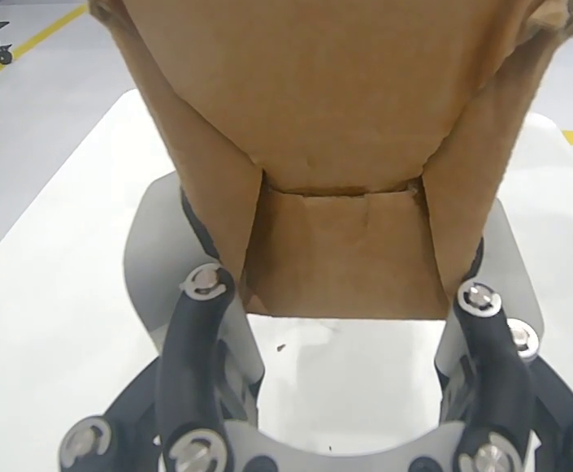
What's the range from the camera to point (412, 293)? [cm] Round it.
10 cm

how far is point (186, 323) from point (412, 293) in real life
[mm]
56 mm

